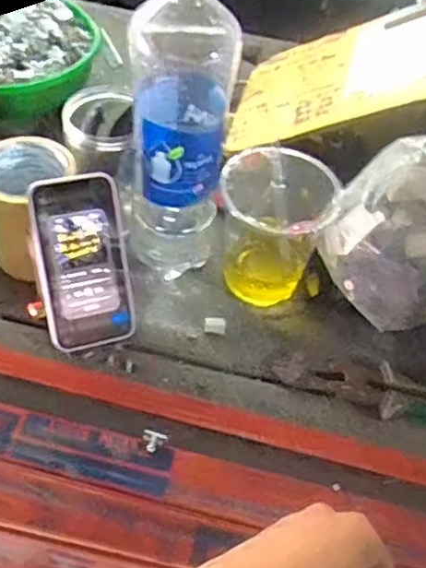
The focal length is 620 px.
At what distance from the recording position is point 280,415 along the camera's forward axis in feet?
1.909

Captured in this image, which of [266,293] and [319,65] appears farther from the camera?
[319,65]

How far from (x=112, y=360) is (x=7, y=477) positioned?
149 mm

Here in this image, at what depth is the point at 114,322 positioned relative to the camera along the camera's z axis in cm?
61.0

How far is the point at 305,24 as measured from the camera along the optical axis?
1275 mm

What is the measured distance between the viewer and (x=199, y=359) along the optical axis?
2.050 feet

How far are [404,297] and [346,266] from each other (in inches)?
2.43

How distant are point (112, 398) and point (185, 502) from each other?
0.117 metres

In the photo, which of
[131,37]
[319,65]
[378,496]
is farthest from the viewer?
[319,65]

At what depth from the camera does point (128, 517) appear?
0.500 m

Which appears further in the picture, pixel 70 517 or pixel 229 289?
pixel 229 289

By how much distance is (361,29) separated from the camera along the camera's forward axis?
0.758 metres

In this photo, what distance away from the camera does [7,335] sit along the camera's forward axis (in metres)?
0.608

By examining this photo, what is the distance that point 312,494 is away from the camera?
20.86 inches

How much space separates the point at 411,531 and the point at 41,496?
31.0 cm

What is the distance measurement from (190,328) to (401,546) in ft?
0.917

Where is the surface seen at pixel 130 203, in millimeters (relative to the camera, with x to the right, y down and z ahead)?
(-86, -84, 642)

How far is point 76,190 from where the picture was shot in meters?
0.564

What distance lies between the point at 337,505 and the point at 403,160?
0.993 feet

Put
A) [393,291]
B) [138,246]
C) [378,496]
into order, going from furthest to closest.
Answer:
1. [138,246]
2. [393,291]
3. [378,496]

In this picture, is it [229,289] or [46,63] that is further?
[46,63]

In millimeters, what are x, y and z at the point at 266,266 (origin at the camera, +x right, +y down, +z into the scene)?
(58, -18, 664)

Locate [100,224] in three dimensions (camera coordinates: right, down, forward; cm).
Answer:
(-10.6, -5.6, 58.0)
